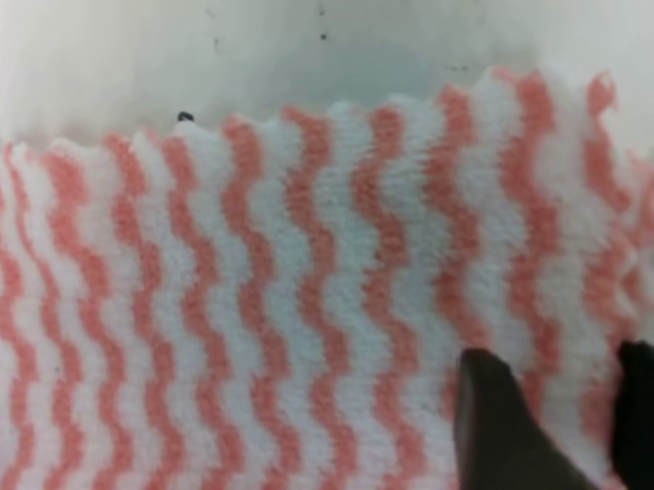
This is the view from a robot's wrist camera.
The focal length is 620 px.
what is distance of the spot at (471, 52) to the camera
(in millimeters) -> 132 millimetres.
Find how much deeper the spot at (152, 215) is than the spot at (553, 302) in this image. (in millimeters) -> 27 millimetres.
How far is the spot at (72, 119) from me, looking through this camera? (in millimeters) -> 161 millimetres.
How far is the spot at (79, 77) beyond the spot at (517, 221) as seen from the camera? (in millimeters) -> 31 millimetres.
